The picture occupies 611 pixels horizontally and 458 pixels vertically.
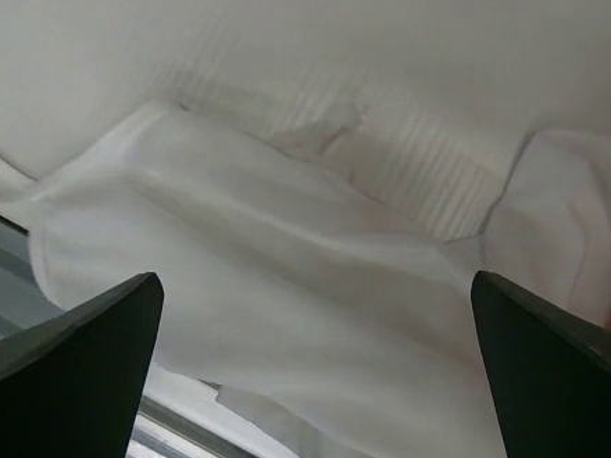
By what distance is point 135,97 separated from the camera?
0.805 ft

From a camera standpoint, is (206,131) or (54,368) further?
(206,131)

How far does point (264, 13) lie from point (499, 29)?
102 millimetres

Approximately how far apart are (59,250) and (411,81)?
0.567ft

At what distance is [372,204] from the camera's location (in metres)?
0.239

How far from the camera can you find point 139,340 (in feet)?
0.449

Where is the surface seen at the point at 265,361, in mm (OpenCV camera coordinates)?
(-15, 52, 213)

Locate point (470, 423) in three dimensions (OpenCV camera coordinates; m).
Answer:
(0.063, 0.075, 0.207)

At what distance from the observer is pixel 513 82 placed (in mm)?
231

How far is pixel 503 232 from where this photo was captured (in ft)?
0.780

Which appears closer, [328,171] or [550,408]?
[550,408]

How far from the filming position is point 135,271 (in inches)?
9.84

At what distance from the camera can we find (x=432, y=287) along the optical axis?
0.799 feet

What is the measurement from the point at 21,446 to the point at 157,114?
0.587 feet

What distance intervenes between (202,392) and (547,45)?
22.0cm

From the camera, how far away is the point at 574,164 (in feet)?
0.745

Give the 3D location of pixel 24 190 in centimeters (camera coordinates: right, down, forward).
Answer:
(-13.1, -1.8, 25.4)

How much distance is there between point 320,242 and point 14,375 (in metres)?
0.170

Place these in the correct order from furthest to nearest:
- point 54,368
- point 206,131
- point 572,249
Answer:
1. point 206,131
2. point 572,249
3. point 54,368

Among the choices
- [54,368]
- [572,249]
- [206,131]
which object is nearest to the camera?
[54,368]

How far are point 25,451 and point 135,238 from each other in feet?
0.563

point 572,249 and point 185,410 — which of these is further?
point 185,410

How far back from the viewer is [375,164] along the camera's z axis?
0.240 m
